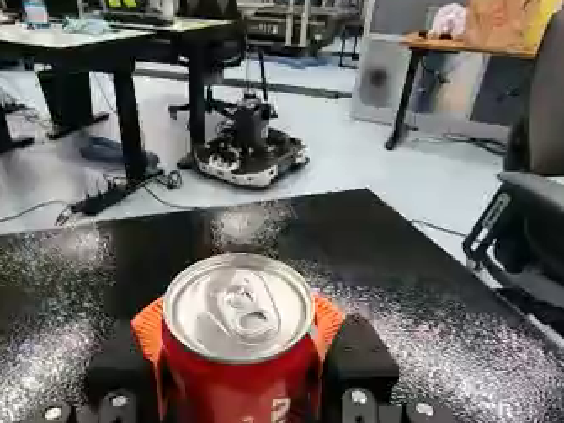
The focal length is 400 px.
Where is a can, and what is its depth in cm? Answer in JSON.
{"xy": [241, 351], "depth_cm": 12.7}
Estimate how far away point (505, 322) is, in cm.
31.2
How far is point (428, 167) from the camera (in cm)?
264.2
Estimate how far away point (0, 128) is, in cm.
256.8
